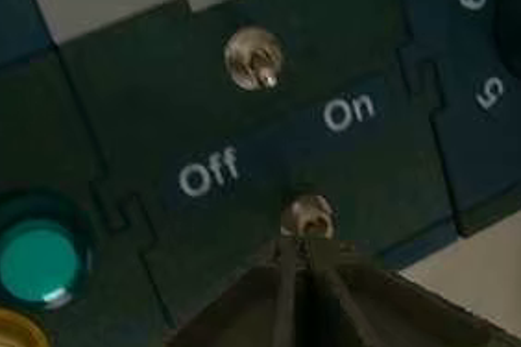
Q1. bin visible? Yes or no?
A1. no

